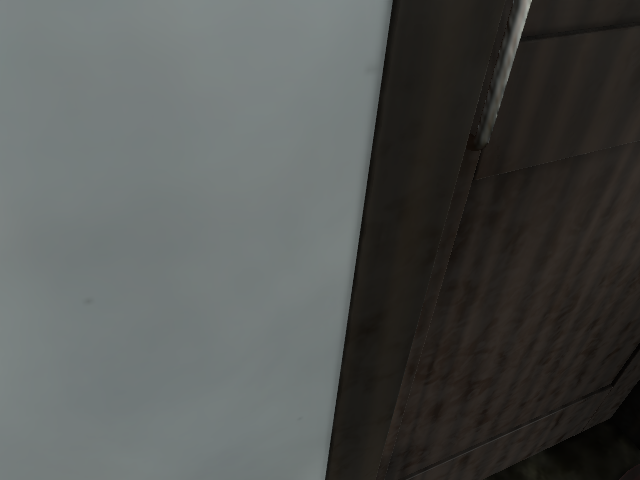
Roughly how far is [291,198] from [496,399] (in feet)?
2.53

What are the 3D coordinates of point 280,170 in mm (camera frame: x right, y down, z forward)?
(-23, -41, 326)

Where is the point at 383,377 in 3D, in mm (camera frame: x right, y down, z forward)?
(62, 134, 534)

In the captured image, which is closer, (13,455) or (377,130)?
(377,130)

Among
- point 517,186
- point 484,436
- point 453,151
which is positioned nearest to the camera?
point 453,151

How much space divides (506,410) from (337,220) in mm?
805

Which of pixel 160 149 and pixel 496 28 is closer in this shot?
pixel 160 149

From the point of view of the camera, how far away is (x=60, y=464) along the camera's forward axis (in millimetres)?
412

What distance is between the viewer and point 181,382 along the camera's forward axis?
16.22 inches

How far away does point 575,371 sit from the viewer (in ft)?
3.45

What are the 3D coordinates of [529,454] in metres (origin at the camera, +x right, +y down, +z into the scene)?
(0.476, 0.488, 1.249)

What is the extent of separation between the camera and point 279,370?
457mm

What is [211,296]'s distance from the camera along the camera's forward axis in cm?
36.8

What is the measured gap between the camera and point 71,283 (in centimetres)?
31.3

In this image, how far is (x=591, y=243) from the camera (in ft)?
2.47

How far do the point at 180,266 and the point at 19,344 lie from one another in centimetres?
10.3

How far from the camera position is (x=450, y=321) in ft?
2.37

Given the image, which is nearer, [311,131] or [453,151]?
[311,131]

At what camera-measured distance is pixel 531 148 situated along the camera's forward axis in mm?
552

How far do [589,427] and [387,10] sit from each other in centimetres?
133.3

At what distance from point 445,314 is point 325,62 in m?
0.48

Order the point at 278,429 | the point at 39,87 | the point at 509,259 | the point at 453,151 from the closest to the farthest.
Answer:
1. the point at 39,87
2. the point at 453,151
3. the point at 278,429
4. the point at 509,259
